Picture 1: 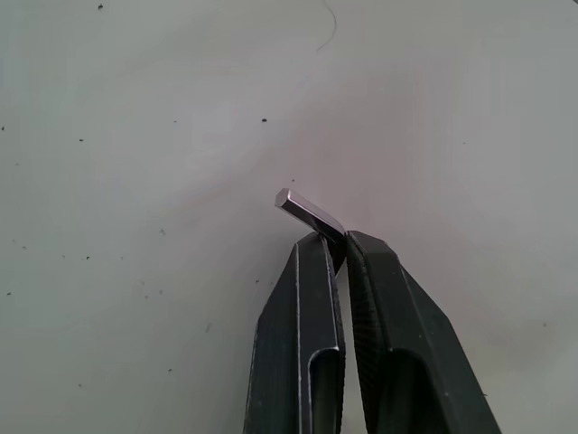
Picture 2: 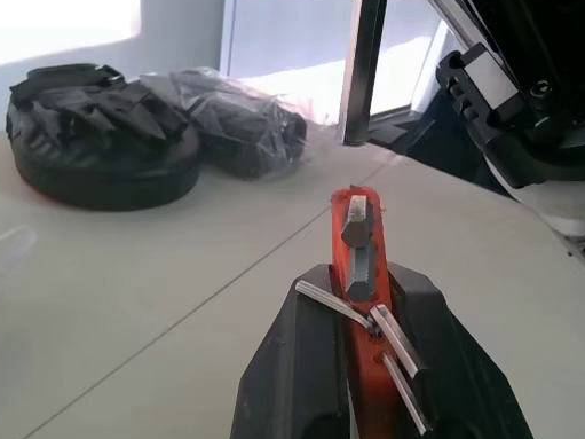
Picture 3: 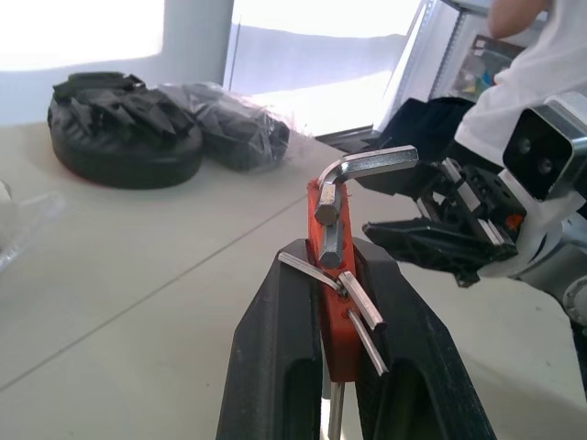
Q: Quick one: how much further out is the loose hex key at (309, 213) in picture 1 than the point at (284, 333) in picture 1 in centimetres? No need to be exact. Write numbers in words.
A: three centimetres
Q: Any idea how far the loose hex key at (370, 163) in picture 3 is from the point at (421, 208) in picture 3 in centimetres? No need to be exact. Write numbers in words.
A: seventeen centimetres
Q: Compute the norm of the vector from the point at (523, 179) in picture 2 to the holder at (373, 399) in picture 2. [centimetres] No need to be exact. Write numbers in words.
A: nine centimetres
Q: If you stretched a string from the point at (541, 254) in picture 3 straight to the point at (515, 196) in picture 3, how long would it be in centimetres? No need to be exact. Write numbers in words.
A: four centimetres
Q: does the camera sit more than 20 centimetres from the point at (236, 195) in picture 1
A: nope
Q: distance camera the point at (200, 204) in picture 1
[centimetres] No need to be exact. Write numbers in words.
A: eleven centimetres
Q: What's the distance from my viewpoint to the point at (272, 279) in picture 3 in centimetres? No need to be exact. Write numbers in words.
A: eight centimetres
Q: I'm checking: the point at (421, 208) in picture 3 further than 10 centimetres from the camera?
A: yep
